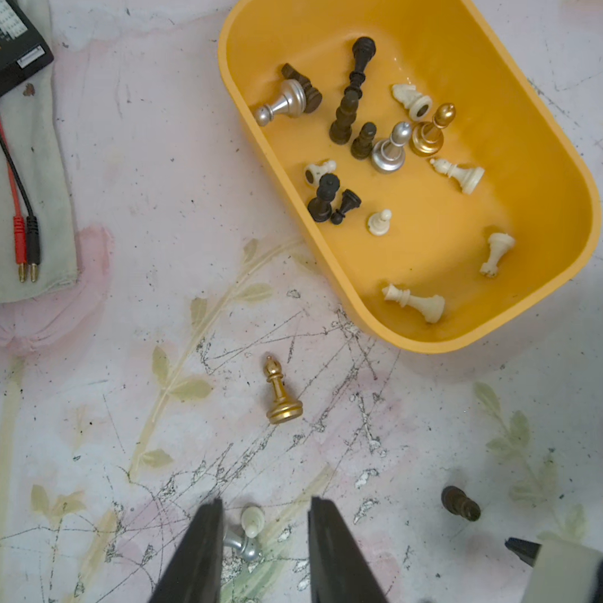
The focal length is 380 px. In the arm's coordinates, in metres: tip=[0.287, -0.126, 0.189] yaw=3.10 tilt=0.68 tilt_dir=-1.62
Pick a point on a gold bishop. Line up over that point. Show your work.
Gold bishop: pixel (281, 394)
Spot straight below the gripper: (267, 442)
Offset right in the image ≈ 0.010 m
Offset up in the image ≈ 0.031 m
Image right, in the arm's axes = (cos(yaw), sin(yaw)) = (cos(3.10), sin(3.10)) = (-0.999, 0.042)
Image up, in the arm's axes = (-sin(yaw), cos(yaw)) = (-0.042, -0.999)
Move = offset right * image right + offset up * image up = 0.010 * (-0.999, 0.042) + 0.031 * (-0.042, -0.999) = (-0.011, -0.031) m
Target = tip + move = (0.287, -0.126) + (-0.011, -0.031) = (0.276, -0.157) m
Length of the move = sqrt((-0.011)^2 + (-0.031)^2) = 0.033 m
Already lined up (within 0.02 m)? 0.033 >= 0.02, so no
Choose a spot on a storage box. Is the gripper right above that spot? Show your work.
Storage box: pixel (512, 86)
Spot straight below the gripper: (267, 442)
Offset right in the image ≈ 0.156 m
Offset up in the image ≈ 0.208 m
Image right, in the arm's axes = (cos(yaw), sin(yaw)) = (cos(3.10), sin(3.10)) = (-0.999, 0.042)
Image up, in the arm's axes = (-sin(yaw), cos(yaw)) = (-0.042, -0.999)
Move = offset right * image right + offset up * image up = 0.156 * (-0.999, 0.042) + 0.208 * (-0.042, -0.999) = (-0.165, -0.201) m
Target = tip + move = (0.287, -0.126) + (-0.165, -0.201) = (0.122, -0.327) m
Length of the move = sqrt((-0.165)^2 + (-0.201)^2) = 0.260 m
Lined up (within 0.02 m)? 0.260 >= 0.02, so no
